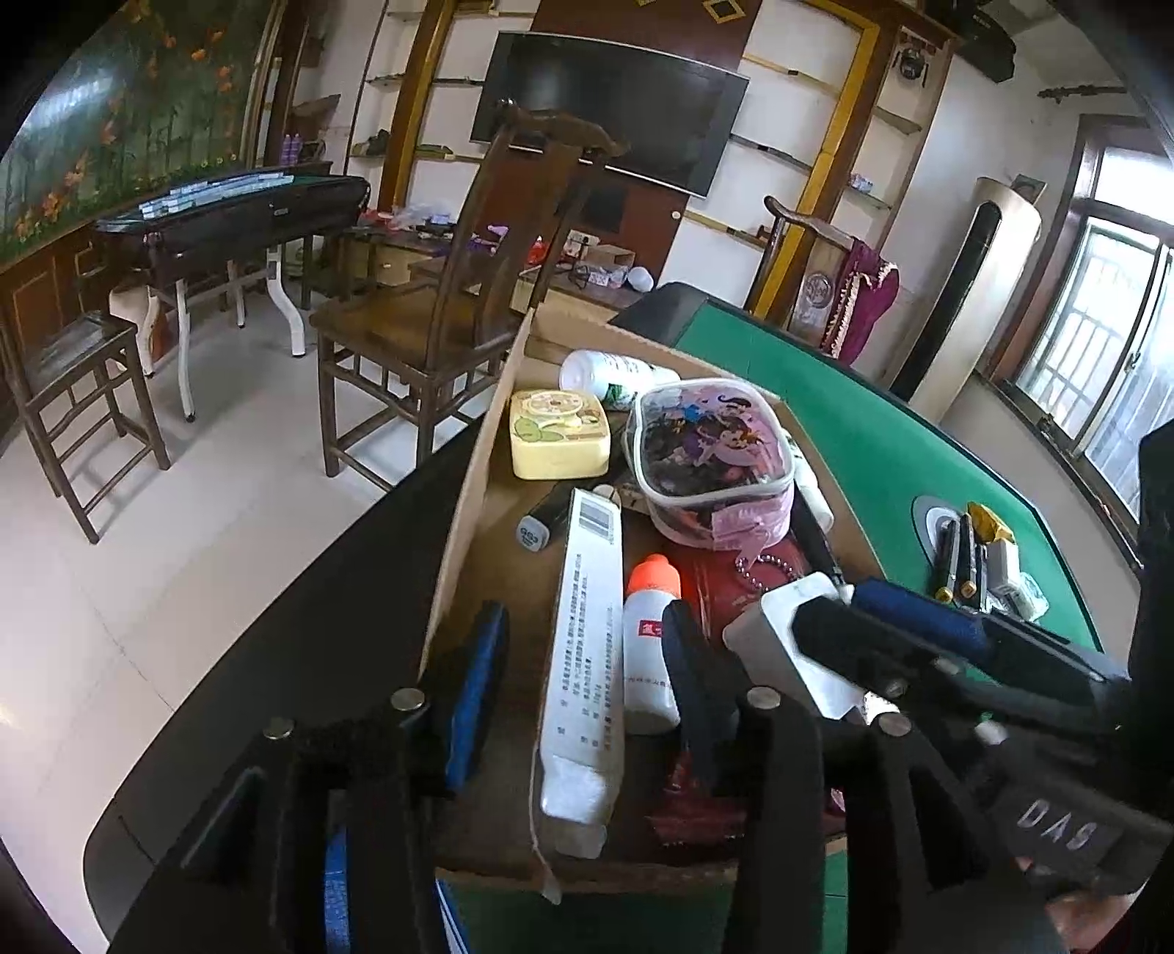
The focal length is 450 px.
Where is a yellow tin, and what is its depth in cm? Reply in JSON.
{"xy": [560, 434], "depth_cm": 19.7}
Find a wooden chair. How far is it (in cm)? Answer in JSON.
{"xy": [441, 323], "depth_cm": 75.5}
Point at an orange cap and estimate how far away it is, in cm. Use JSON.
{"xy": [656, 575], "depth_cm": 16.7}
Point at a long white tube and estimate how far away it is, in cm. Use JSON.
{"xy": [584, 661], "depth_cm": 10.1}
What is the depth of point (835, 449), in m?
0.387
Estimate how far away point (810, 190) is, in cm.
154.3
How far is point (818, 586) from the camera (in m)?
0.141
